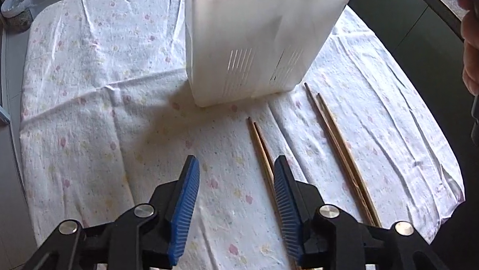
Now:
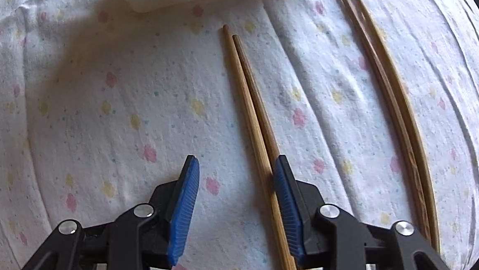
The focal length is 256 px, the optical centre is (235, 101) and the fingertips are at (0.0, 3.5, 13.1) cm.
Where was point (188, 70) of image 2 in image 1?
[232, 141]
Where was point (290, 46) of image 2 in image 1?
[283, 127]
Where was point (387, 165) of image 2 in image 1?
[340, 187]
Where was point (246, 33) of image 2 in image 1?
[260, 121]
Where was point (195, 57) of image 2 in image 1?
[235, 134]
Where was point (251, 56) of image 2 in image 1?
[263, 133]
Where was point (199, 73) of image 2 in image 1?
[238, 142]
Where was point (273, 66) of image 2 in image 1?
[274, 138]
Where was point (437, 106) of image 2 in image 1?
[371, 153]
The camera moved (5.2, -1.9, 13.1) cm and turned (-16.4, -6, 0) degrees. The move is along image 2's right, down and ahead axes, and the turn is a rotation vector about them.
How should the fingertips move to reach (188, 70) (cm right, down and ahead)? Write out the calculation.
In image 1: (232, 141)
Lens distortion: small
Corrected for the turn = (232, 141) rotated by (16.4, 6, 0) degrees = (259, 67)
Parallax in x = 259 - 188 = 71 px
Pixels from centre = 259 - 235 = 24 px
Depth = (focal length * move right - pixels from centre * move ahead) / parallax = (256 * 5.2 - 24 * 13.1) / 71 = (1331.2 - 314.4) / 71 = 1016.8 / 71 = 14.3 cm
Right of the camera = (x - centre x) * depth / focal length = (188 - 235) * 14.3 / 256 = -2.6 cm
Down from the camera = (y - centre y) * depth / focal length = (70 - 101) * 14.3 / 256 = -1.7 cm
From the fingertips = (right, down, depth) - fingertips = (-2.6, -1.7, 14.3) - (0.0, 3.5, 13.1) = (-2.6, -5.2, 1.2) cm
Is that point where the fingertips would close? no
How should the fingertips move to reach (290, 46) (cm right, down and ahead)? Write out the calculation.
In image 1: (283, 127)
Lens distortion: small
Corrected for the turn = (283, 127) rotated by (16.4, 6, 0) degrees = (312, 53)
Parallax in x = 312 - 290 = 22 px
Pixels from centre = 312 - 235 = 77 px
Depth = (focal length * move right - pixels from centre * move ahead) / parallax = (256 * 5.2 - 77 * 13.1) / 22 = (1331.2 - 1008.7) / 22 = 322.5 / 22 = 14.7 cm
Right of the camera = (x - centre x) * depth / focal length = (290 - 235) * 14.7 / 256 = 3.2 cm
Down from the camera = (y - centre y) * depth / focal length = (46 - 101) * 14.7 / 256 = -3.2 cm
From the fingertips = (right, down, depth) - fingertips = (3.2, -3.2, 14.7) - (0.0, 3.5, 13.1) = (3.2, -6.7, 1.6) cm
Is that point where the fingertips would close? no
